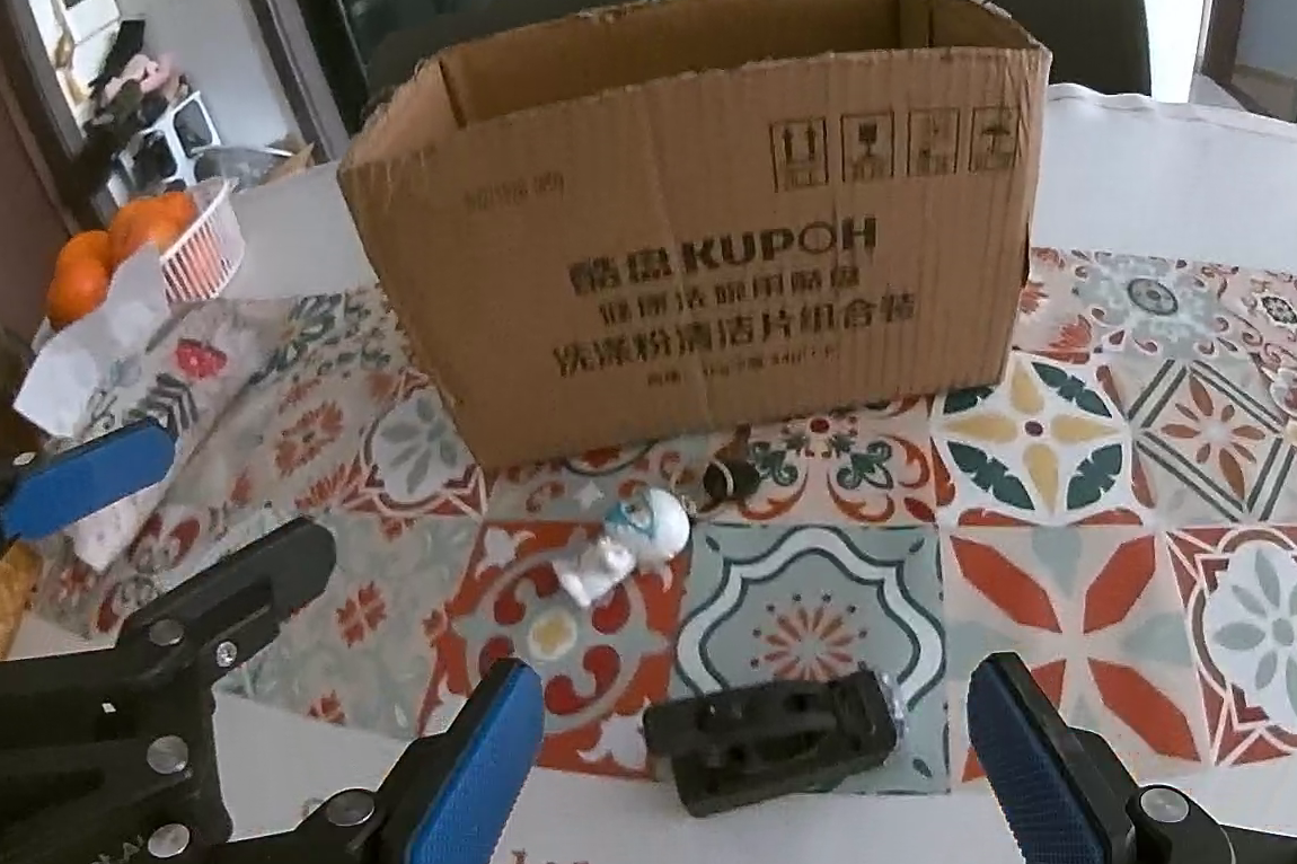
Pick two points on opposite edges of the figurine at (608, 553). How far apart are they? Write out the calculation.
Physical span ≈ 5.1 cm
Endpoints: (560, 580), (686, 510)
Span in the image = √((686 − 560)² + (580 − 510)²) = 144 px
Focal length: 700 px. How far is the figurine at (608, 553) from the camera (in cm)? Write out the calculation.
Depth = focal length × physical span / span in the image = 700 × 5.1 / 144 = 24.8 cm
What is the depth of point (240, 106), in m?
1.29
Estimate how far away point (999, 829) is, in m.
0.18
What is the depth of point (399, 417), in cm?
32.8
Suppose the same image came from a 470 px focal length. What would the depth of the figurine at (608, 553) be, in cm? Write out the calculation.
Depth = focal length × physical span / span in the image = 470 × 5.1 / 144 = 16.6 cm
